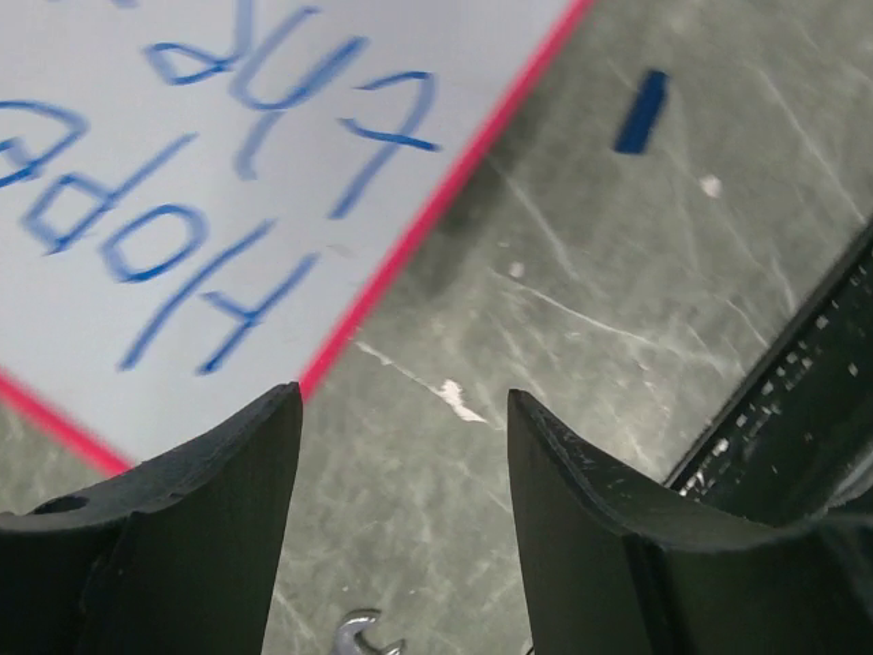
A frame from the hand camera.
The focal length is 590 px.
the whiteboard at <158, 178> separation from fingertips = 13 centimeters
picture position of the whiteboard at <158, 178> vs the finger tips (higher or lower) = higher
